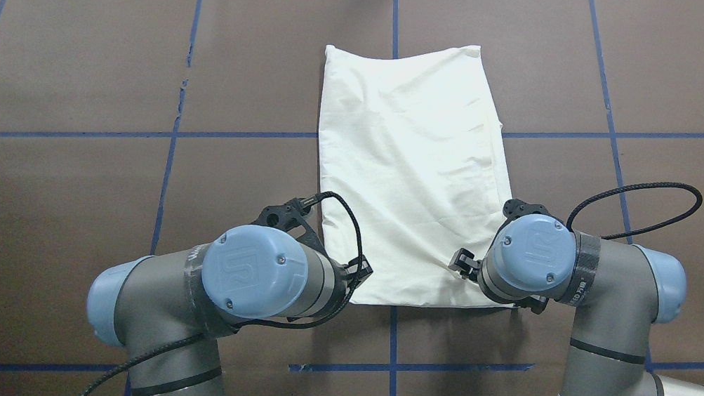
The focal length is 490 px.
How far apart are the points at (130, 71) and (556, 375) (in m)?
0.933
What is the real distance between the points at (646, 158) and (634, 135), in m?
0.047
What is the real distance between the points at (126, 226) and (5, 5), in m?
0.568
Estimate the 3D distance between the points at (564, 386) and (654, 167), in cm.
52.4
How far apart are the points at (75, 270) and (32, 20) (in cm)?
54.7
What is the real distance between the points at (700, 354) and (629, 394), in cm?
37.7
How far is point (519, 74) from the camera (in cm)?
94.5
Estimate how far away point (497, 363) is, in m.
0.762
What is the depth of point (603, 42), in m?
0.977
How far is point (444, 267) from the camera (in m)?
0.790
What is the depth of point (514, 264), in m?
0.486
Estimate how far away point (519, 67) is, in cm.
95.2
